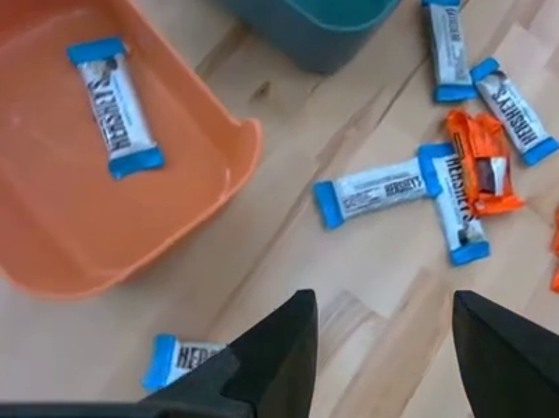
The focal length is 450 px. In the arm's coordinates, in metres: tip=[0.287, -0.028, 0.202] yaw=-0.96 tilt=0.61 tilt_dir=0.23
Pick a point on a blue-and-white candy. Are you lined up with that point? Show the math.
Blue-and-white candy: pixel (182, 354)
Spot straight below the gripper: (285, 322)
Error right in the image ≈ -0.065 m
Error up in the image ≈ -0.019 m
Image right, in the arm's axes = (cos(yaw), sin(yaw)) = (cos(-0.96), sin(-0.96)) = (0.574, -0.819)
Image up, in the arm's axes = (-sin(yaw), cos(yaw)) = (0.819, 0.574)
Move = error right * image right + error up * image up = -0.065 * (0.574, -0.819) + (-0.019) * (0.819, 0.574) = (-0.053, 0.042) m
Goal = tip + move = (0.287, -0.028) + (-0.053, 0.042) = (0.234, 0.014) m
Distance to move = sqrt((-0.053)^2 + 0.042^2) = 0.068 m
Lined up (within 0.02 m)? 0.068 >= 0.02, so no
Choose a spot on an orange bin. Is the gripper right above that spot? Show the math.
Orange bin: pixel (22, 157)
Spot straight below the gripper: (285, 322)
Error right in the image ≈ -0.171 m
Error up in the image ≈ 0.104 m
Image right, in the arm's axes = (cos(yaw), sin(yaw)) = (cos(-0.96), sin(-0.96)) = (0.574, -0.819)
Image up, in the arm's axes = (-sin(yaw), cos(yaw)) = (0.819, 0.574)
Move = error right * image right + error up * image up = -0.171 * (0.574, -0.819) + 0.104 * (0.819, 0.574) = (-0.013, 0.200) m
Goal = tip + move = (0.287, -0.028) + (-0.013, 0.200) = (0.274, 0.172) m
Distance to move = sqrt((-0.013)^2 + 0.200^2) = 0.200 m
Lined up (within 0.02 m)? 0.200 >= 0.02, so no
